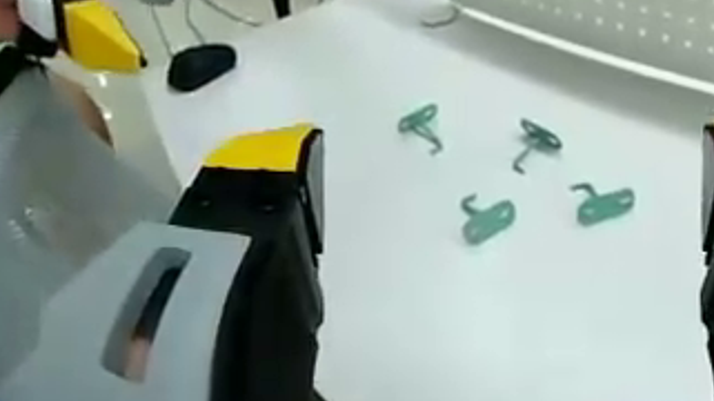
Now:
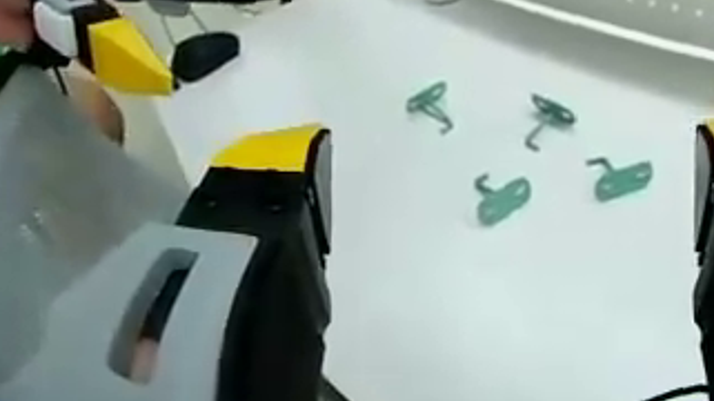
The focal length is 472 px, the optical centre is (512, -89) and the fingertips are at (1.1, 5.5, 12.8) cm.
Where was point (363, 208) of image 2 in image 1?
[358, 227]
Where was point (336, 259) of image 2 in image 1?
[329, 261]
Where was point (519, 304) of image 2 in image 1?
[502, 322]
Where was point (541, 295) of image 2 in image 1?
[523, 314]
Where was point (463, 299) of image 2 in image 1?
[448, 316]
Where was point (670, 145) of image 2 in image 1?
[652, 172]
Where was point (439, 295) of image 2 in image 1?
[425, 311]
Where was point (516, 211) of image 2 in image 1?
[501, 232]
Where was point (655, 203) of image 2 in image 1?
[637, 229]
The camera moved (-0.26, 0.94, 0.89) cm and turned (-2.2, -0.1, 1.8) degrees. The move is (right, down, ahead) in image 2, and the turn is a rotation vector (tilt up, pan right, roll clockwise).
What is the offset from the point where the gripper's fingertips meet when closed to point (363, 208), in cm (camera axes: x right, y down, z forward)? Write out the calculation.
In image 1: (358, 227)
Lens distortion: too large to triangulate
Depth ≈ 28.0 cm
Right of the camera ≈ -10.8 cm
Down from the camera ≈ 21.5 cm
Offset = (right, down, depth) - fingertips = (-10.8, 21.5, 28.0) - (1.1, 5.5, 12.8) = (-11.9, 16.0, 15.2) cm
Would the fingertips close on that exact spot? no
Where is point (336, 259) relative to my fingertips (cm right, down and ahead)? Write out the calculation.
In image 1: (329, 261)
Lens distortion: too large to triangulate
Depth ≈ 23.2 cm
Right of the camera ≈ -11.6 cm
Down from the camera ≈ 22.9 cm
Offset = (right, down, depth) - fingertips = (-11.6, 22.9, 23.2) - (1.1, 5.5, 12.8) = (-12.7, 17.4, 10.4) cm
Would the fingertips close on that exact spot? no
